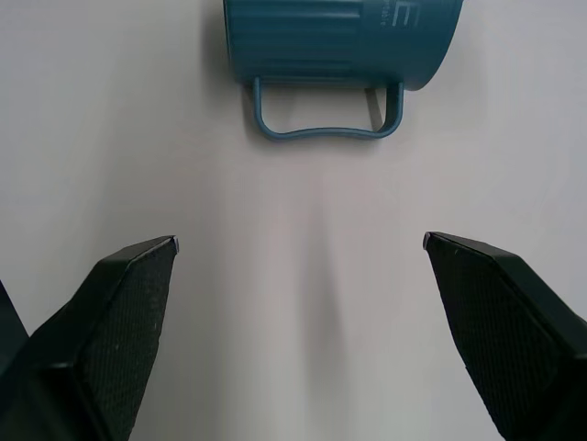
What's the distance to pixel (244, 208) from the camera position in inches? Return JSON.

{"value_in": 7.2}

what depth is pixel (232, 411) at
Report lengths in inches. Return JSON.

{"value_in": 6.3}

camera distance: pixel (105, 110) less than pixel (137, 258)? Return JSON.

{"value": false}

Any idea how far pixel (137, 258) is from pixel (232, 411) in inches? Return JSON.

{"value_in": 4.5}

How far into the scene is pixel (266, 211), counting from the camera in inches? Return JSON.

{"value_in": 7.3}

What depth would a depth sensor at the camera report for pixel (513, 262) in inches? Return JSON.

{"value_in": 2.8}

